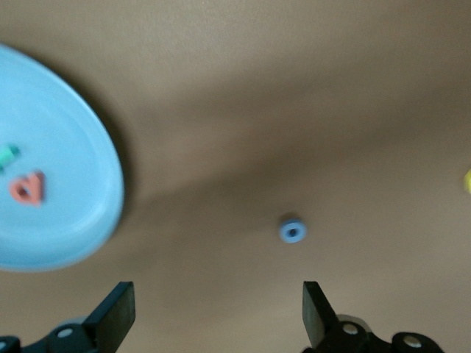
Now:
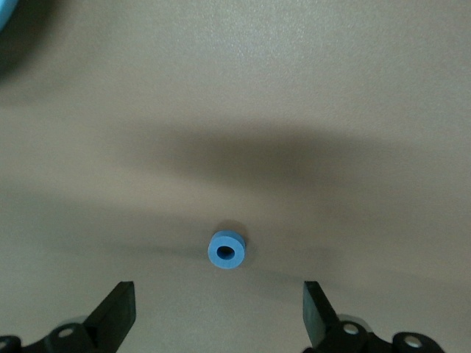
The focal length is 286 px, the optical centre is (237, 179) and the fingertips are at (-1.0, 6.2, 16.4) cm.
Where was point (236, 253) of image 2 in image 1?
[300, 230]
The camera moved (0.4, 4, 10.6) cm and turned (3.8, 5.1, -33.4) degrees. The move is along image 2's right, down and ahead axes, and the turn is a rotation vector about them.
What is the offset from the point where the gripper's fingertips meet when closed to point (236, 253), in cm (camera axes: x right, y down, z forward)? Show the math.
In image 1: (300, 230)
Lens distortion: small, but the point shifts too little to triangulate reliably
Estimated depth ~ 18.6 cm
Right of the camera = (x - centre x) * depth / focal length = (236 - 237) * 18.6 / 286 = -0.1 cm
Down from the camera = (y - centre y) * depth / focal length = (253 - 179) * 18.6 / 286 = 4.8 cm
Offset = (right, down, depth) - fingertips = (-0.1, 4.8, 18.6) - (-1.0, 6.2, 16.4) = (0.9, -1.4, 2.2) cm
Between the fingers? no
